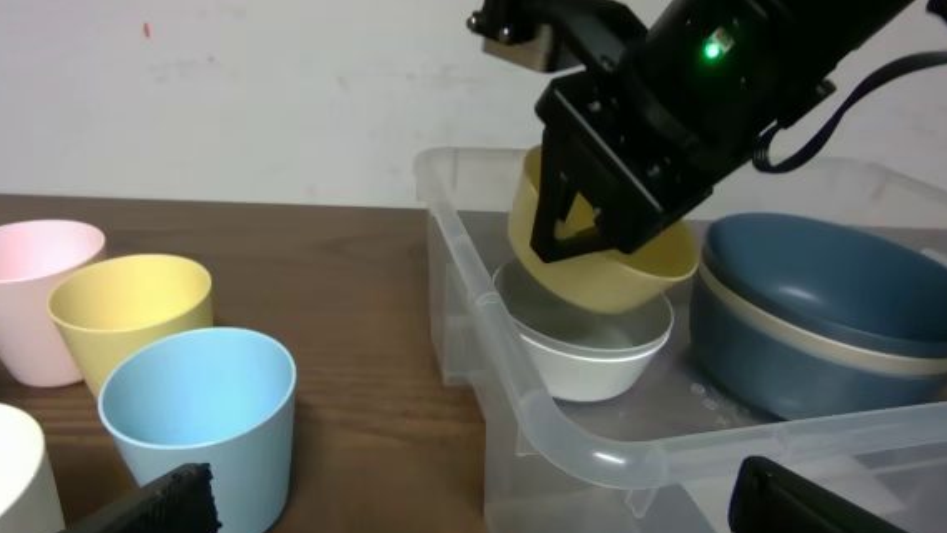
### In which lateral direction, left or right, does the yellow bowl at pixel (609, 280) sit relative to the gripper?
Right.

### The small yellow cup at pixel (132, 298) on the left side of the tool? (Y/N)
Y.

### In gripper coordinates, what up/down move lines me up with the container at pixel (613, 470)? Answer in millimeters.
36 millimeters down.

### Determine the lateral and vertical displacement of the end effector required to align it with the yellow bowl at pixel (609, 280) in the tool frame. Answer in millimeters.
80 millimeters to the right; 50 millimeters down.

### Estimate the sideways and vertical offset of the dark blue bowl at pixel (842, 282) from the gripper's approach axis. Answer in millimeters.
293 millimeters to the right; 99 millimeters down.

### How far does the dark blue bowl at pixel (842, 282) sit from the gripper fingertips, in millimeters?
Roughly 435 millimeters.

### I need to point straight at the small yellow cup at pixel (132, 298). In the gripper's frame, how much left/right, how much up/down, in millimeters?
193 millimeters to the left; 66 millimeters down.

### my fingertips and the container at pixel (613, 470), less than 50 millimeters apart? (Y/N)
N.

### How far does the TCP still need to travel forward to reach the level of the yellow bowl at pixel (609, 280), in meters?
Roughly 0.200 meters.

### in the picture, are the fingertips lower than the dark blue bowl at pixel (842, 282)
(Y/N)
Y.

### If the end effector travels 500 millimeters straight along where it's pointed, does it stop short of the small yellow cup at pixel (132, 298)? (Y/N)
N.

